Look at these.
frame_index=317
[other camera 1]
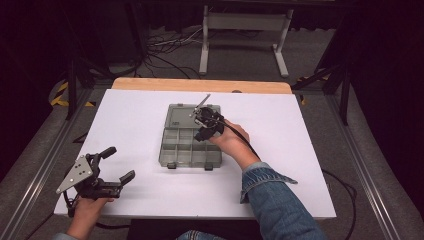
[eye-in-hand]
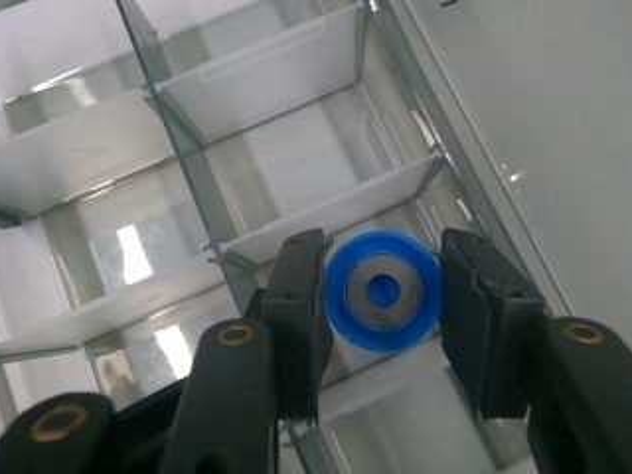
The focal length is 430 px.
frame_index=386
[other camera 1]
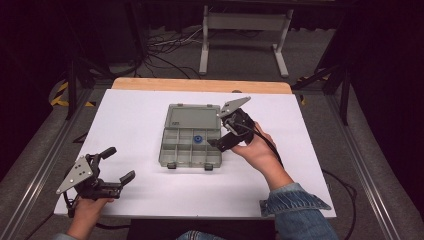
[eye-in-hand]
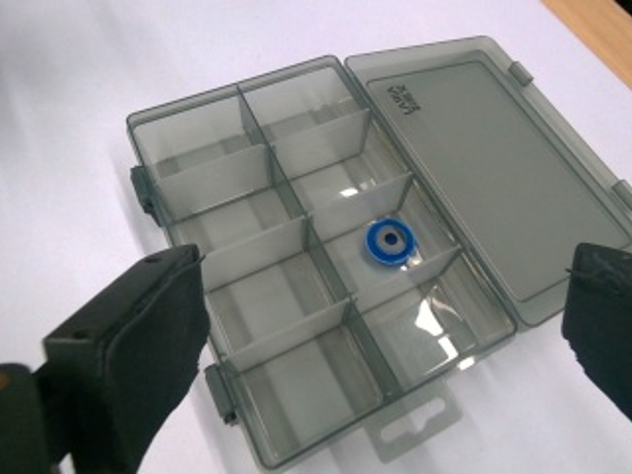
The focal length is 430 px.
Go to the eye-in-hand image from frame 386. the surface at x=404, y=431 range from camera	181mm
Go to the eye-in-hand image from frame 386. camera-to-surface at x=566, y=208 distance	267mm
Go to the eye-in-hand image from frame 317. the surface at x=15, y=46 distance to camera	146mm
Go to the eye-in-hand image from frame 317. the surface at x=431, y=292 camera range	93mm
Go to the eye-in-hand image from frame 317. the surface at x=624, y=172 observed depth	145mm
